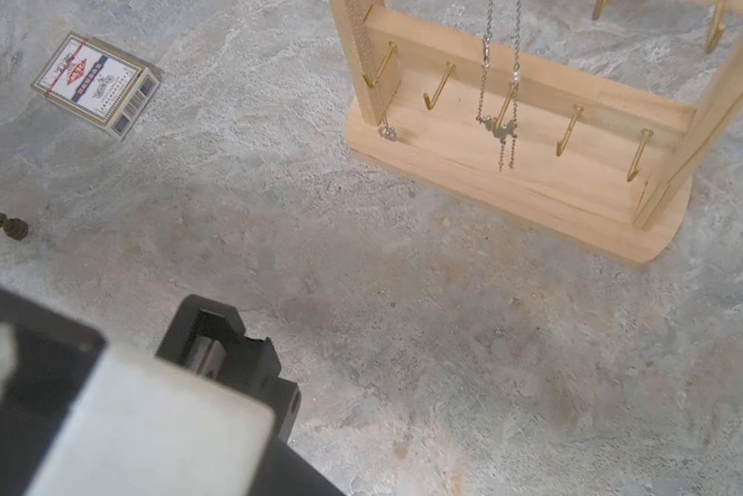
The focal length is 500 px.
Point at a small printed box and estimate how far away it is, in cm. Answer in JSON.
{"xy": [89, 80], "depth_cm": 42.6}
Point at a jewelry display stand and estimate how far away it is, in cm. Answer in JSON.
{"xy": [646, 130], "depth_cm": 28.1}
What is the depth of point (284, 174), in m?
0.403
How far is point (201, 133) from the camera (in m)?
0.422
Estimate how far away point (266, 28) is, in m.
0.441
